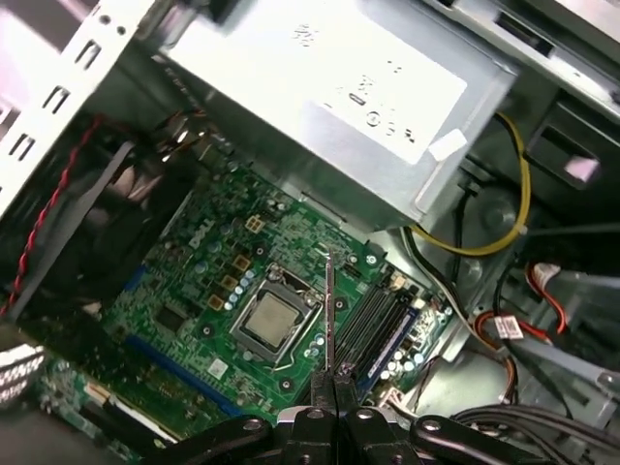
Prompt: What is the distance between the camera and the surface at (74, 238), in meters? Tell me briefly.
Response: Maybe 0.179 m.

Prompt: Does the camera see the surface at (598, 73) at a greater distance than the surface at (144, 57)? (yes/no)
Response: no

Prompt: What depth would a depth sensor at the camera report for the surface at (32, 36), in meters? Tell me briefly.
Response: 0.307 m or so.

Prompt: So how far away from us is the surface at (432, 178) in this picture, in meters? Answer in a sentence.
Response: It's roughly 0.162 m from the lens.

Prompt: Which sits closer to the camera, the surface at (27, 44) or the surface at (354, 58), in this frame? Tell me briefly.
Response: Going with the surface at (354, 58).

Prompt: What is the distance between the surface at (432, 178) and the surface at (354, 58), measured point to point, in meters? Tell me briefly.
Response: Around 0.061 m.

